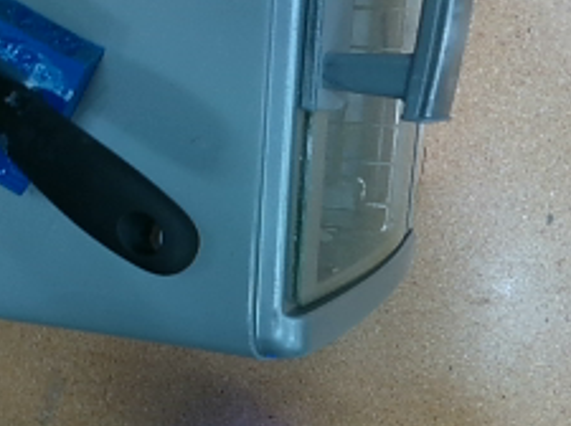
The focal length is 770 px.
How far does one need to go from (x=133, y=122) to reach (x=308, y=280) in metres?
0.088

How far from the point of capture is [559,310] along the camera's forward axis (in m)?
0.505

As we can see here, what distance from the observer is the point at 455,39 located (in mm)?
249

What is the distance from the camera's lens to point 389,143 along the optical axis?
1.241 feet

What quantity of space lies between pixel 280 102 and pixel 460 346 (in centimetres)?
30.6

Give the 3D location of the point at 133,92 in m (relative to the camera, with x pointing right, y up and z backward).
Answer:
(-0.055, 0.044, -0.282)

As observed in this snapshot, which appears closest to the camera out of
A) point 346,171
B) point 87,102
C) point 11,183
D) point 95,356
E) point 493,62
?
point 11,183

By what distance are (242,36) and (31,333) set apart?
1.345 ft

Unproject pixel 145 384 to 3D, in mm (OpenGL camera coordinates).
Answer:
(-106, -130, -584)

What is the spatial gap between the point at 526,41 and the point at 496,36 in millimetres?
18

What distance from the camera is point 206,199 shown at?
28.4cm

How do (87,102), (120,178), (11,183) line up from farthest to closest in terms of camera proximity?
(87,102), (11,183), (120,178)

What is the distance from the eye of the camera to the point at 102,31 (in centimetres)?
27.9

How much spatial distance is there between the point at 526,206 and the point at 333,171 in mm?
168

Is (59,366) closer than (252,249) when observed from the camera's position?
No

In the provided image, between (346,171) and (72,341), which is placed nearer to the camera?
(346,171)

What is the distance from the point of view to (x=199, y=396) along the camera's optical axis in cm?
57.5

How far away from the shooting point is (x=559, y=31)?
47.5 cm

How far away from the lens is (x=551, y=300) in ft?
1.657

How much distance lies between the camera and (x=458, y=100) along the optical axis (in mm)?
495

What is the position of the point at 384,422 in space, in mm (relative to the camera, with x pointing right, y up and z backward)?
(69, -147, -545)

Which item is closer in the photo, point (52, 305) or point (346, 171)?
point (52, 305)
